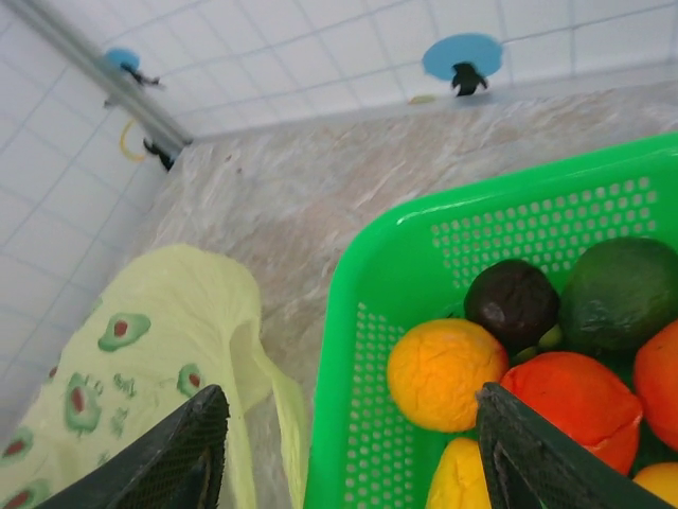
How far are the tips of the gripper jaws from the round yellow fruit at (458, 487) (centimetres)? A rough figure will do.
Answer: 17 cm
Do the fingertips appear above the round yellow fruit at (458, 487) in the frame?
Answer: yes
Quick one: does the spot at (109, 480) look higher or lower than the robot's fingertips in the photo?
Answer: lower
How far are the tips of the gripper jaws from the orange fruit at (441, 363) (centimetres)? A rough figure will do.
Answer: 16 cm
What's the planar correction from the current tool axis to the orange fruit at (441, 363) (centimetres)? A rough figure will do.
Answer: right by 5 cm; down by 9 cm
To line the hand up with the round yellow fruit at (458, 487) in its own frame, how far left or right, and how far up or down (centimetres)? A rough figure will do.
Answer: right by 6 cm; down by 14 cm
